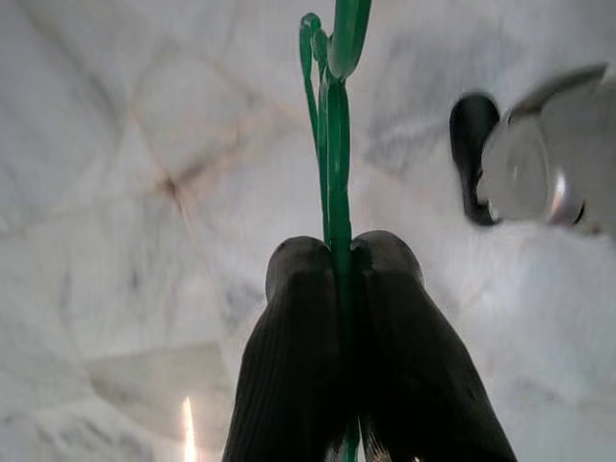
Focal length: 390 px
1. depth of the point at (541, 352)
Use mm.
622
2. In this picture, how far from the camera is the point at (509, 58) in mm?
541
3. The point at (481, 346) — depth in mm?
638
